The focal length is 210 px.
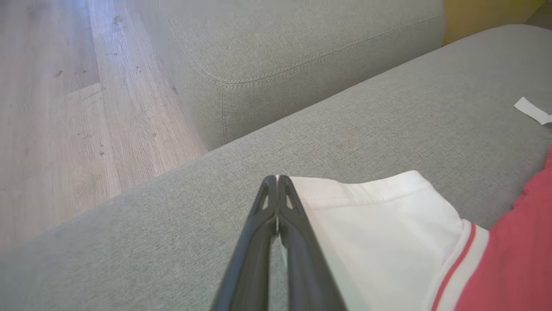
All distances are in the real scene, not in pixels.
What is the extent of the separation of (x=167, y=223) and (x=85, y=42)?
1161 millimetres

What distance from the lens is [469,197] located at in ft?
0.545

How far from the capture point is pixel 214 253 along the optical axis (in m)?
0.153

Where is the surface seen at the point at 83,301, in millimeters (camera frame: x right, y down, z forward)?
(-137, 97, 140)

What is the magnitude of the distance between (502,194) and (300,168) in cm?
17.0

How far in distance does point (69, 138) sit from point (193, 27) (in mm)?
620

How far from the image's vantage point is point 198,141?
0.630 meters

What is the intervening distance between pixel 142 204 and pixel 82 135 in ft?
2.240

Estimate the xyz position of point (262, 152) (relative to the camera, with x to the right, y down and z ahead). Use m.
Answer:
(-0.013, -0.012, 0.209)

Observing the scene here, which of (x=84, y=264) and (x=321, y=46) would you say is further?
(x=321, y=46)

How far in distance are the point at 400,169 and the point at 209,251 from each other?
172 millimetres

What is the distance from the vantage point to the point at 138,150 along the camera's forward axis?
0.617 meters

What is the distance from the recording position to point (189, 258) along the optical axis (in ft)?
0.502

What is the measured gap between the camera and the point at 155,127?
0.658 meters

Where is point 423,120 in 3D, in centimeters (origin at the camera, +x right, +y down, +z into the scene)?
(15.2, -4.5, 21.3)

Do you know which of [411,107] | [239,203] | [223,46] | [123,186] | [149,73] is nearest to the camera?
[239,203]

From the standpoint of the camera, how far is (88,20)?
37.00 inches

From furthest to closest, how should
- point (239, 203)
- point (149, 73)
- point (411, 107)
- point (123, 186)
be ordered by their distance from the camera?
point (149, 73) > point (123, 186) > point (411, 107) > point (239, 203)

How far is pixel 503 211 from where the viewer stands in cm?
15.9

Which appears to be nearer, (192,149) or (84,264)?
(84,264)

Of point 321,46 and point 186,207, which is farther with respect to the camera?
point 321,46

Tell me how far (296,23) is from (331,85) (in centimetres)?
11.0

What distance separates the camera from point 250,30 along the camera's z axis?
31.2cm
